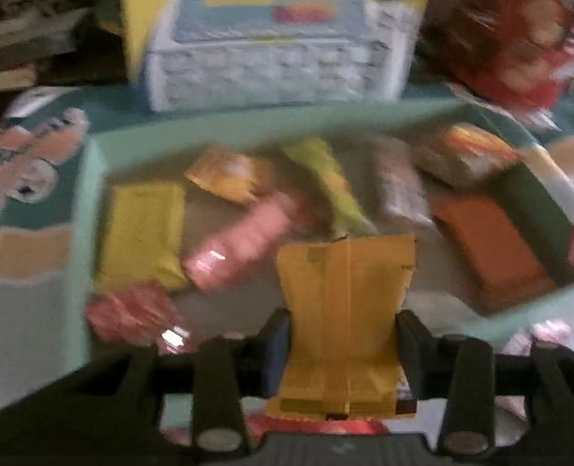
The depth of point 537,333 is twenty-eight centimetres.
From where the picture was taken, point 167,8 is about thirty-six centimetres away.
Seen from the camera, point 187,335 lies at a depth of twenty-eight centimetres.
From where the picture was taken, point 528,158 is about forty-three centimetres away.
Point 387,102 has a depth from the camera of thirty-nine centimetres.
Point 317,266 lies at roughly fifteen centimetres from the camera.
